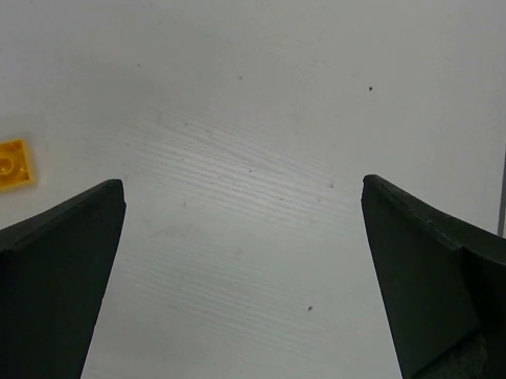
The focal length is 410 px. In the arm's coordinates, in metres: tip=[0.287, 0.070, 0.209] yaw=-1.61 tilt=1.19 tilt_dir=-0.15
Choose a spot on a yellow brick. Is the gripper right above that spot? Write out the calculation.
Yellow brick: pixel (5, 166)
Where the gripper would land: (189, 227)
Offset right in the image ≈ -0.130 m
Offset up in the image ≈ 0.038 m
Image right, in the arm's axes = (cos(yaw), sin(yaw)) = (cos(-1.61), sin(-1.61)) = (-0.039, -0.999)
Image up, in the arm's axes = (-sin(yaw), cos(yaw)) = (0.999, -0.039)
Move = offset right × image right + offset up × image up = -0.130 × (-0.039, -0.999) + 0.038 × (0.999, -0.039) = (0.043, 0.128) m
Target = tip + move = (0.287, 0.070) + (0.043, 0.128) = (0.330, 0.198) m
Distance to move = √(0.043² + 0.128²) = 0.135 m
Lined up (within 0.02 m)? 0.135 ≥ 0.02, so no
